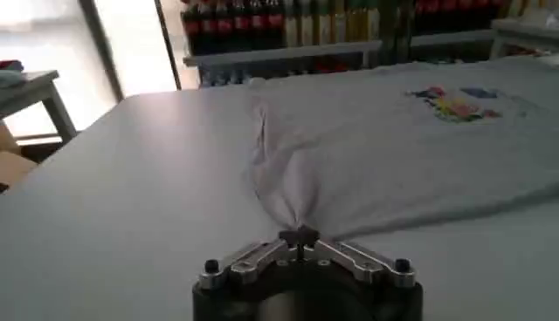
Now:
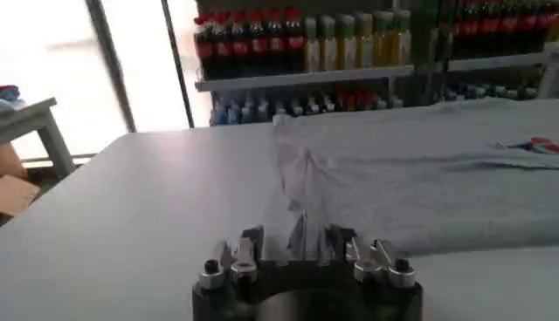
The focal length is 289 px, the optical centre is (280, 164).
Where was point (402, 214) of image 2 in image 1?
[325, 130]
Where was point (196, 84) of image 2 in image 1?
[184, 59]
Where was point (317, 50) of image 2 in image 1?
[295, 26]
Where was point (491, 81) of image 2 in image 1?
[451, 55]
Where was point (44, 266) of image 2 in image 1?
[97, 164]
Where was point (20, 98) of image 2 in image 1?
[24, 71]
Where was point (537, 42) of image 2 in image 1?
[490, 19]
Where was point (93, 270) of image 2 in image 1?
[130, 164]
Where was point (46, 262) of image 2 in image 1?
[99, 162]
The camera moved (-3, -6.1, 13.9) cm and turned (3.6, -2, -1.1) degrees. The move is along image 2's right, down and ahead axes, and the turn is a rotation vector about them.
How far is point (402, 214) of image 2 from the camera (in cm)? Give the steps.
Same point in image 1: (325, 130)
Lens distortion: small
With the camera's turn undone = (325, 130) rotated by (-3.6, 2, 1.1) degrees = (336, 149)
Disparity in x = 336 − 402 = -66 px
Pixels from centre = 336 − 280 = 56 px
Depth = (focal length × move right − pixels from centre × move ahead) ÷ disparity = (289 × (-3) − 56 × 13.9) ÷ (-66) = (-867 − 778.4) ÷ (-66) = -1645.4 ÷ (-66) = 24.9 cm
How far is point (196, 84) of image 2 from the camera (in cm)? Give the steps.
Same point in image 1: (184, 59)
Lens distortion: small
With the camera's turn undone = (184, 59) rotated by (-3.6, 2, 1.1) degrees = (199, 78)
Disparity in y = 78 − 84 = -6 px, too small to triangulate
Estimated depth ≈ 117.6 cm
